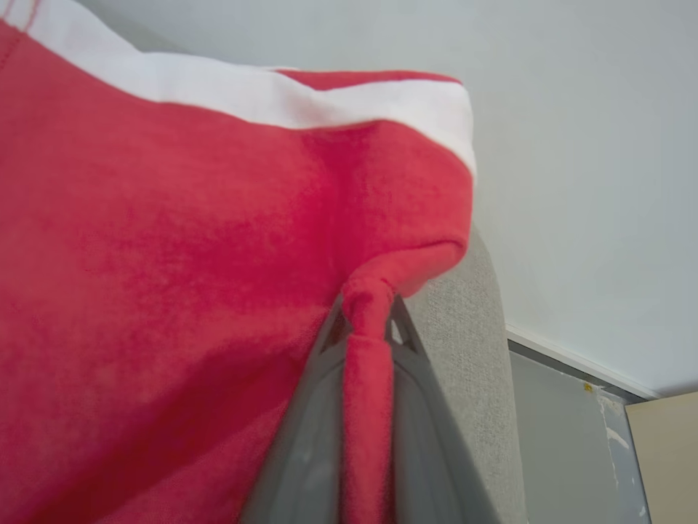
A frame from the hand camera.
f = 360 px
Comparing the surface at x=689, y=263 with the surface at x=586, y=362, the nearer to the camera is the surface at x=689, y=263.
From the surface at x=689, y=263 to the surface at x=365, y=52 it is 0.468 meters.
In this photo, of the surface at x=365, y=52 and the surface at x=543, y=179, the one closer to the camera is the surface at x=365, y=52.
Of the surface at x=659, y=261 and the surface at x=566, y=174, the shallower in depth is the surface at x=566, y=174.
